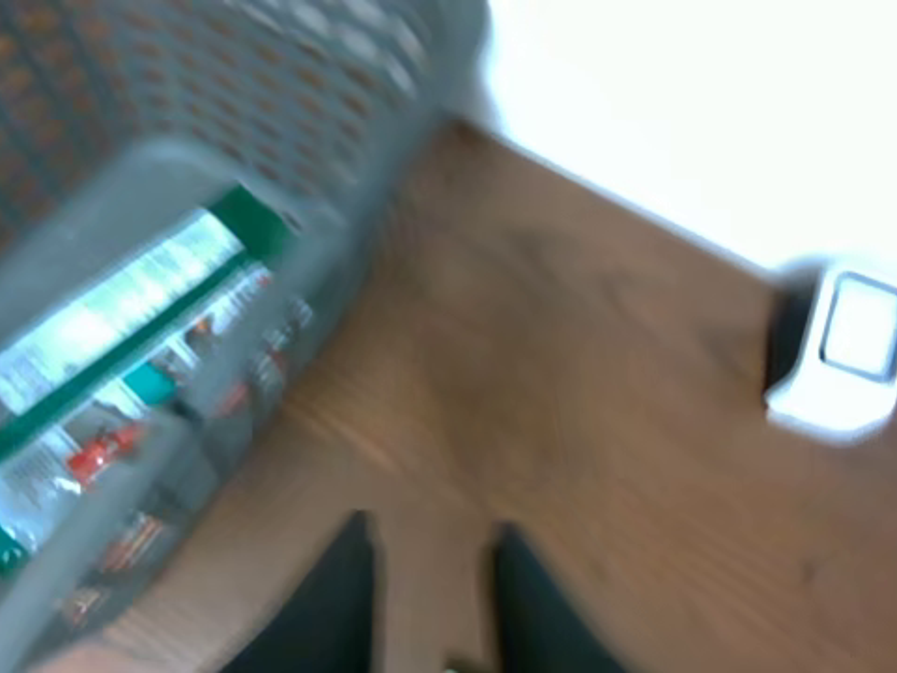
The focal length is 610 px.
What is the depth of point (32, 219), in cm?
44.9
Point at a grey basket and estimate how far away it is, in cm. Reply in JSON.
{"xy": [47, 120], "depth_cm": 42.0}
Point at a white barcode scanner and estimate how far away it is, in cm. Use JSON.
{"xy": [840, 320], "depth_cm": 51.3}
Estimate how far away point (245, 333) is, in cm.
21.1
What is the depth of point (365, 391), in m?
0.498
